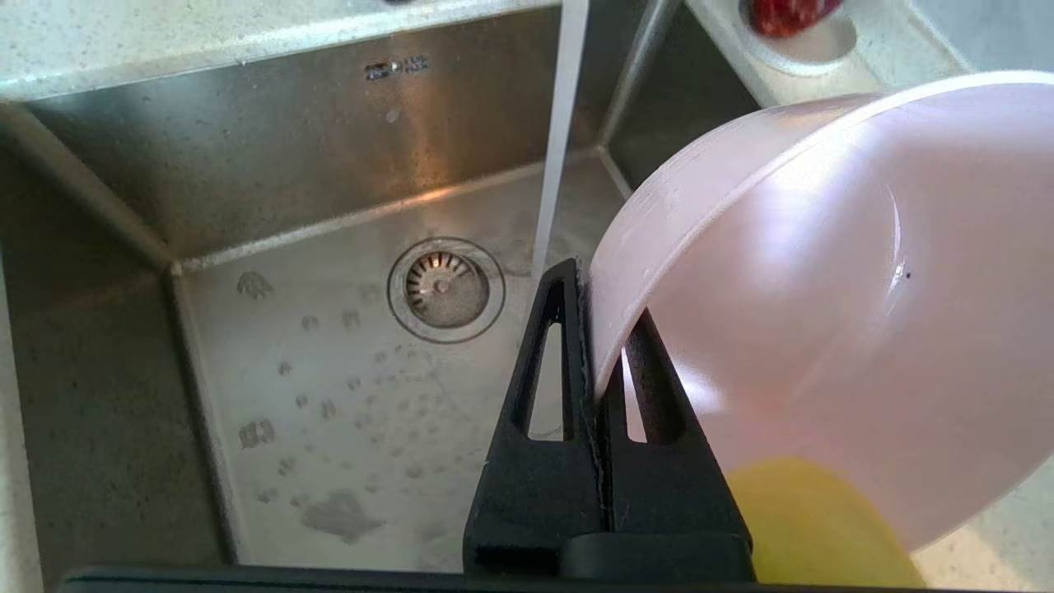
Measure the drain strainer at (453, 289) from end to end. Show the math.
Physical size ≈ 11.4 cm
Edge pixels: (388, 289), (504, 289)
Size in the image = 504 − 388 = 116 px
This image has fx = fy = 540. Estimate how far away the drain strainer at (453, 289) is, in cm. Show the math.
Depth = focal length × physical size ÷ size in the image = 540 × 11.4 ÷ 116 = 53.1 cm
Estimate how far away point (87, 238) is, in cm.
37.0
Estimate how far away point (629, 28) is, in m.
0.464
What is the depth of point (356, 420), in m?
0.476
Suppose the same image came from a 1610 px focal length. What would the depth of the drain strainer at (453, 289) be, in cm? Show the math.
Depth = focal length × physical size ÷ size in the image = 1610 × 11.4 ÷ 116 = 158.2 cm
